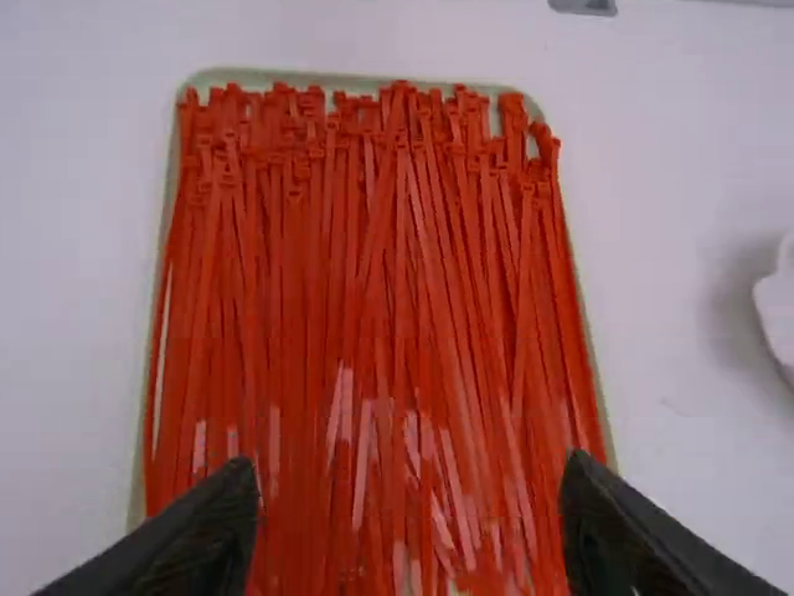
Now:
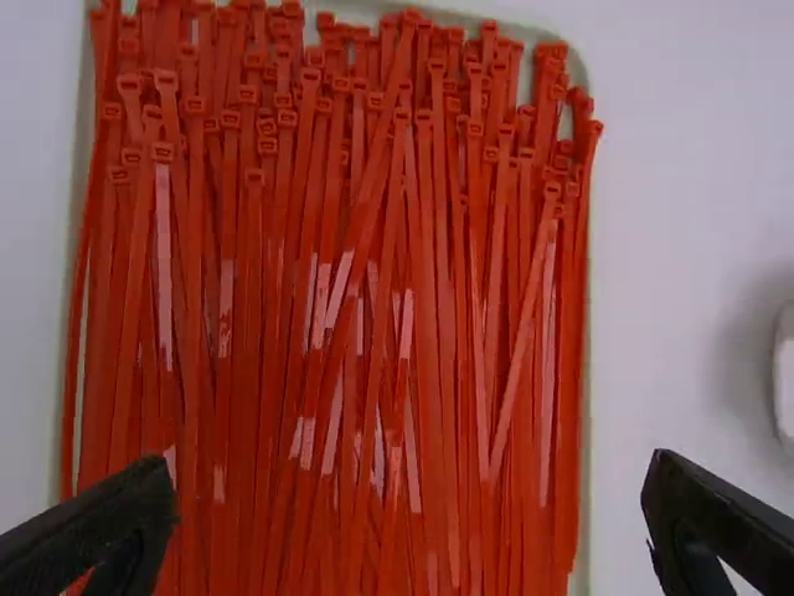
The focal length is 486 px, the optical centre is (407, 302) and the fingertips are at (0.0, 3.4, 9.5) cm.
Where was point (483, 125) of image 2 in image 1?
[464, 147]
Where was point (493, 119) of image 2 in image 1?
[472, 144]
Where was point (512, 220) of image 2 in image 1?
[499, 213]
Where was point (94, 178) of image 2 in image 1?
[178, 203]
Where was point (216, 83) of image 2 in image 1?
[263, 141]
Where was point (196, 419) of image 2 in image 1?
[254, 372]
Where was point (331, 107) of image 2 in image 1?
[348, 144]
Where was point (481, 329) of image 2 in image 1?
[486, 295]
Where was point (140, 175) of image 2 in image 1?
[211, 197]
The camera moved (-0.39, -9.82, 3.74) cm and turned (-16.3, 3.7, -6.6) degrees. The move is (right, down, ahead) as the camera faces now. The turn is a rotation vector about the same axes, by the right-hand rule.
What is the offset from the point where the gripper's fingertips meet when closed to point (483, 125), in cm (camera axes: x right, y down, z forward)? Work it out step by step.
Same point in image 1: (464, 147)
Lens distortion: small
Corrected for the turn = (464, 147) rotated by (16.3, -3.7, 6.6) degrees = (467, -16)
Shift in y = -16 − 125 = -141 px
Pixels from centre = -16 − 302 = -318 px
Depth = (focal length × move down − pixels from centre × move ahead) / shift = (486 × (-9.82) − (-318) × 3.74) / (-141) = (-4772.52 − (-1189.32)) / (-141) = -3583.2 / (-141) = 25.4 cm
Right of the camera = (x − centre x) × depth / focal length = (483 − 407) × 25.4 / 486 = 4.0 cm
Down from the camera = (y − centre y) × depth / focal length = (125 − 302) × 25.4 / 486 = -9.3 cm
Offset = (right, down, depth) − fingertips = (4.0, -9.3, 25.4) − (0.0, 3.4, 9.5) = (4.0, -12.7, 15.9) cm
If I closed now, would that point be between the fingertips? no
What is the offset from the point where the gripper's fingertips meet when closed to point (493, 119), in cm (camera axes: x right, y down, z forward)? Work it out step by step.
Same point in image 1: (472, 144)
Lens distortion: small
Corrected for the turn = (472, 144) rotated by (16.3, -3.7, 6.6) degrees = (476, -19)
Shift in y = -19 − 119 = -138 px
Pixels from centre = -19 − 302 = -321 px
Depth = (focal length × move down − pixels from centre × move ahead) / shift = (486 × (-9.82) − (-321) × 3.74) / (-138) = (-4772.52 − (-1200.54)) / (-138) = -3571.98 / (-138) = 25.9 cm
Right of the camera = (x − centre x) × depth / focal length = (493 − 407) × 25.9 / 486 = 4.6 cm
Down from the camera = (y − centre y) × depth / focal length = (119 − 302) × 25.9 / 486 = -9.8 cm
Offset = (right, down, depth) − fingertips = (4.6, -9.8, 25.9) − (0.0, 3.4, 9.5) = (4.6, -13.2, 16.4) cm
If I closed now, would that point be between the fingertips? no
